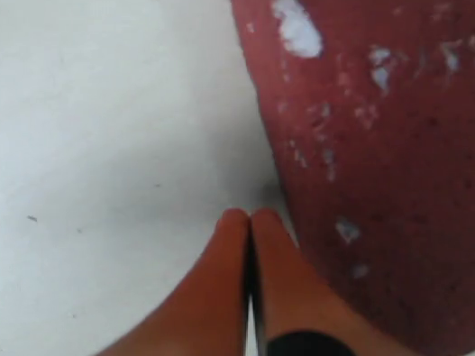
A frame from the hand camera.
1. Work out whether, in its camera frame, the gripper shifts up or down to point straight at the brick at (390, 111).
up
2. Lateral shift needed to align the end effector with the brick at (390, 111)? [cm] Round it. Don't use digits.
right by three centimetres
